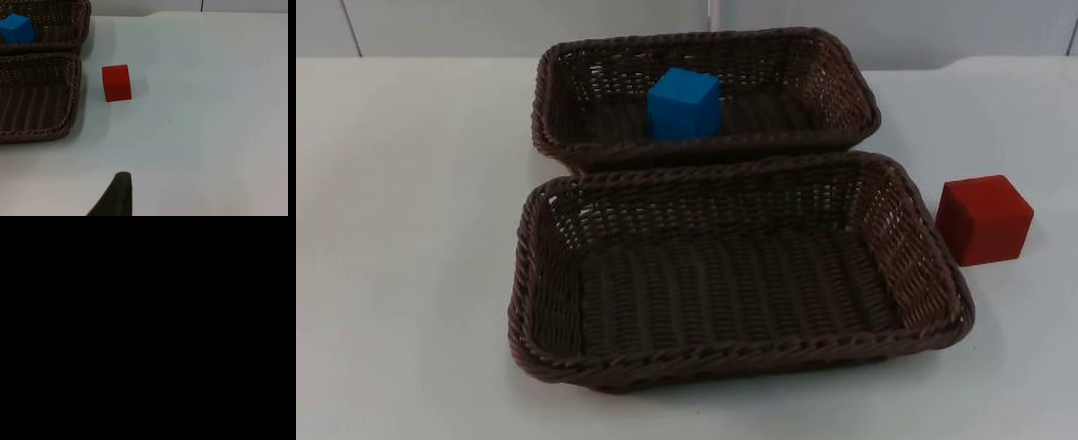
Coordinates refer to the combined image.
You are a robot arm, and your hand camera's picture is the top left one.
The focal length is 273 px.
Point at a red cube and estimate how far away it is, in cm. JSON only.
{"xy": [116, 82], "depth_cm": 49.2}
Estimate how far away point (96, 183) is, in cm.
42.0
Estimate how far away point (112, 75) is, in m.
0.500
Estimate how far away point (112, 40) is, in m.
0.655
